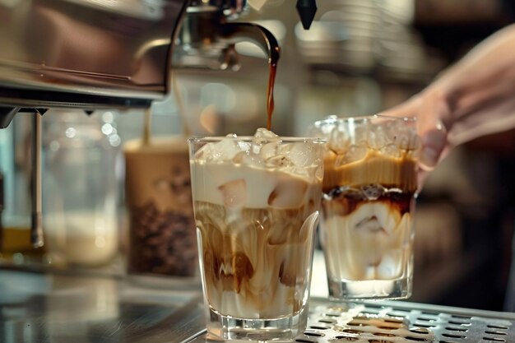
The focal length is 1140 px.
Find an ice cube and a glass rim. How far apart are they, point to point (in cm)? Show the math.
Ice cube: at (288, 192), depth ≈ 69.7 cm
Glass rim: at (252, 137), depth ≈ 69.4 cm
Offset across the image ≈ 4.0 cm
Depth offset = 69.7 − 69.4 = 0.3 cm
Straight-line distance = √(offset across the image² + depth offset²) = √(4.0² + 0.3²) = 4.0 cm
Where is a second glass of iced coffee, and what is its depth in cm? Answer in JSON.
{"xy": [257, 231], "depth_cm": 69.5}
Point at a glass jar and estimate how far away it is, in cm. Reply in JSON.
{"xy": [79, 189], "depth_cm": 108.4}
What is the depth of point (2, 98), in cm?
67.8
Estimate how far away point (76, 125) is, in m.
1.10
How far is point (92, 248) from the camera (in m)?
1.06
